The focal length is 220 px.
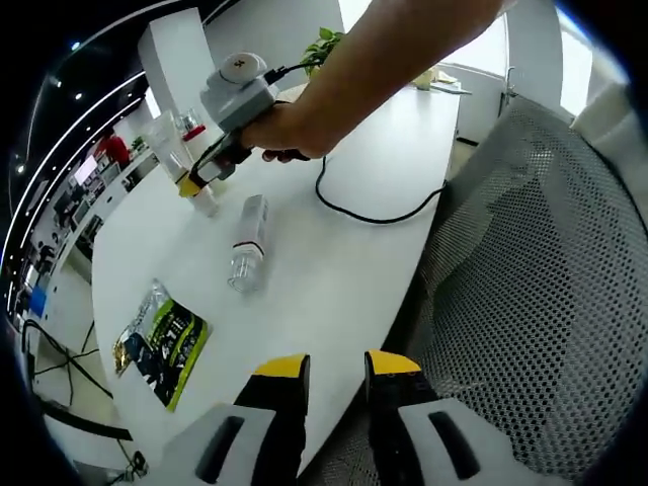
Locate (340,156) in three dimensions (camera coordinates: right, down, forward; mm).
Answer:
(11, -165, 329)

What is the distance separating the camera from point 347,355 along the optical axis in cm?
14.9

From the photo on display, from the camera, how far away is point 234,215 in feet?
0.917

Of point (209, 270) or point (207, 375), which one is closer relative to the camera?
point (207, 375)

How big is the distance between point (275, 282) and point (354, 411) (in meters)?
0.134

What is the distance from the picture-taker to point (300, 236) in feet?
0.755

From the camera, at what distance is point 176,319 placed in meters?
0.184

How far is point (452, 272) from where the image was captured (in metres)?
0.170

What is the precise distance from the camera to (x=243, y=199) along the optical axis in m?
0.299

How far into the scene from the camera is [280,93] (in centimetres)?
104.6

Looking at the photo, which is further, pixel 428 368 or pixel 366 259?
pixel 366 259

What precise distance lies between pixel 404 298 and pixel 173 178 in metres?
0.320

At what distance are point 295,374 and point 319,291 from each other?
0.102 meters

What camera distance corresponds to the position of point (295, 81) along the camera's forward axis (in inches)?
80.83

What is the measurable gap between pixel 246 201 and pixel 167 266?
0.159 m

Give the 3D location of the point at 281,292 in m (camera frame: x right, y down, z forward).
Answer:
(-0.048, 0.033, 0.192)

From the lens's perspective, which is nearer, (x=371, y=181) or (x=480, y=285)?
(x=480, y=285)

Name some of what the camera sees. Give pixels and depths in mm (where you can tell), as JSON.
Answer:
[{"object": "clear bottle", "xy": [248, 243]}, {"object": "small bottle", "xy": [206, 200], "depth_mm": 289}, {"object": "table", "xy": [334, 273], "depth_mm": 195}, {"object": "black cable", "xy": [381, 222]}, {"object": "green foil sachet", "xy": [162, 344], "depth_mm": 167}]
